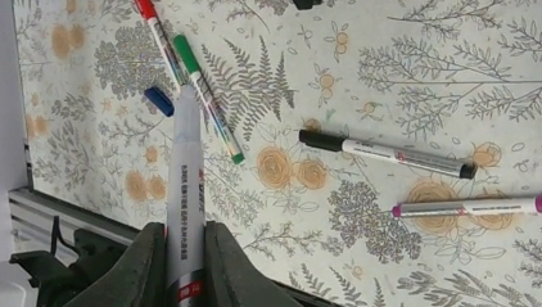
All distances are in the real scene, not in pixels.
Q: What's the straight distance from point (82, 180) over to point (252, 153)?
A: 12.2 inches
Q: Is the camera closer to point (1, 8) than to point (384, 302)? (Y/N)
A: N.
Q: Say which is nearer to the lens: point (280, 107) or point (82, 180).
A: Looks like point (280, 107).
